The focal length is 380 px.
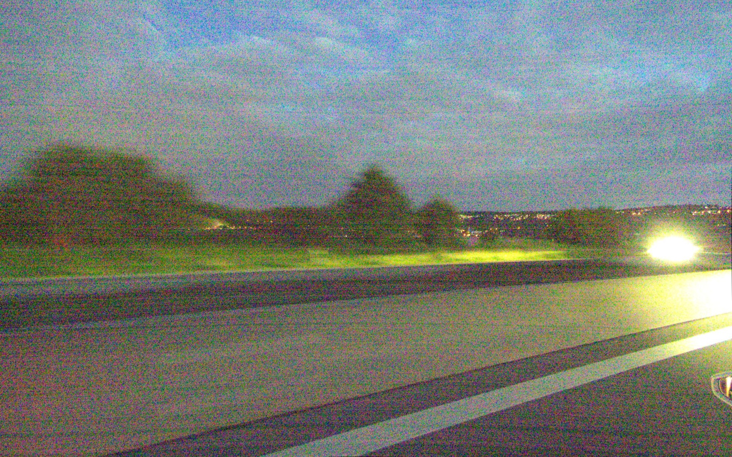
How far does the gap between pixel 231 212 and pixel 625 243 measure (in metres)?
51.5

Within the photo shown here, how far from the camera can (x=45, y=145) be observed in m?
21.6

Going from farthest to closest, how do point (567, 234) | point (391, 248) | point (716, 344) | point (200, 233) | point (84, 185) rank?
point (567, 234) > point (391, 248) > point (200, 233) > point (84, 185) > point (716, 344)

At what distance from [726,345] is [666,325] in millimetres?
1041

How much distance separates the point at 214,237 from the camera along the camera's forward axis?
25.2 meters

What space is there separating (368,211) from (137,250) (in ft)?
53.6

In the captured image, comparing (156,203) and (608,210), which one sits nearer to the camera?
(156,203)

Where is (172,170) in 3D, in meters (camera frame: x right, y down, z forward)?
(-12.67, -3.78, 24.22)

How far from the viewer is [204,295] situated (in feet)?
18.9

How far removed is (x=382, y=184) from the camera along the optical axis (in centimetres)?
3328

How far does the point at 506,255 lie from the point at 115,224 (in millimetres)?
29589

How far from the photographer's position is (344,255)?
29098mm

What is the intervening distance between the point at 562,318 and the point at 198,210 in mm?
24939

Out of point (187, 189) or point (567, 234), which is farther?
point (567, 234)

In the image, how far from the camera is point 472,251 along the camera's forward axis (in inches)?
1352

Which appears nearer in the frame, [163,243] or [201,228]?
[163,243]

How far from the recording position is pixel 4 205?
20.0m

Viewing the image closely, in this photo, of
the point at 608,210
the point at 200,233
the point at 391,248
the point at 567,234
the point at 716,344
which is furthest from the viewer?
the point at 608,210

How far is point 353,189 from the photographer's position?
109 feet

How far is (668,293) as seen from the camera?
6736mm

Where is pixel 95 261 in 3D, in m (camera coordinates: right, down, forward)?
(-15.28, 1.64, 20.97)

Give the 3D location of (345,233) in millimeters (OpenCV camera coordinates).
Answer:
(-1883, 177, 30653)

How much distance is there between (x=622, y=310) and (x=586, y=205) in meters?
50.8
